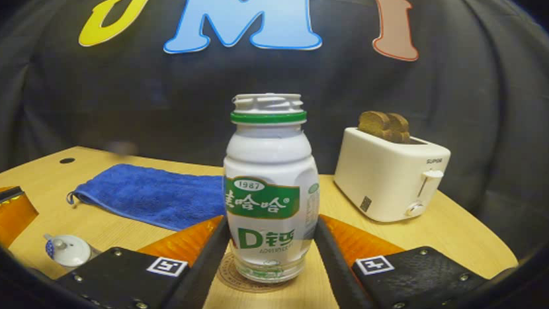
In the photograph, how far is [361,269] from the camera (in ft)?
0.217

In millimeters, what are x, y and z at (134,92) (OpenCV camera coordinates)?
(-379, -193, 419)

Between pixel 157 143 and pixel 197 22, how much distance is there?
38.3cm

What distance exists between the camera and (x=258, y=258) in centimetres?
12.1

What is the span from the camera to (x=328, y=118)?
0.445 meters

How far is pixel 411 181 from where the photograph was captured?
0.840ft

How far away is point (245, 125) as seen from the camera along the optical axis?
0.336ft

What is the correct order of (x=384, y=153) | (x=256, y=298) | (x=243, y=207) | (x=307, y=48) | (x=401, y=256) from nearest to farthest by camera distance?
1. (x=401, y=256)
2. (x=243, y=207)
3. (x=256, y=298)
4. (x=384, y=153)
5. (x=307, y=48)

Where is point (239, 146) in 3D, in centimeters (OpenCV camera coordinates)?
(-1.8, -0.5, 10.4)

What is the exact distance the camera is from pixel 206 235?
0.110 m

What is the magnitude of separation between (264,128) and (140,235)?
0.254m

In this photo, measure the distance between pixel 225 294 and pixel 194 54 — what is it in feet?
1.670

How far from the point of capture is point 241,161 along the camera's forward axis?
0.103 m

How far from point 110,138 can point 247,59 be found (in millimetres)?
510

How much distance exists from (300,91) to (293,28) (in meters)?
0.173

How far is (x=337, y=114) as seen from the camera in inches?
17.34

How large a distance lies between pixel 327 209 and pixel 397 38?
1.691 ft

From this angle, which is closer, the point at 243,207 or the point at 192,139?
the point at 243,207

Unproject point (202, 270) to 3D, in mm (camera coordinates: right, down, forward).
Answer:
(-34, 65, 76)

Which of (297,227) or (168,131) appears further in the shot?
(168,131)

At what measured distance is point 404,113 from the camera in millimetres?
427

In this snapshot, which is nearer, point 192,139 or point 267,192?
point 267,192

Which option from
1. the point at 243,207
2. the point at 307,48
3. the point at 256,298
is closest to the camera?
the point at 243,207
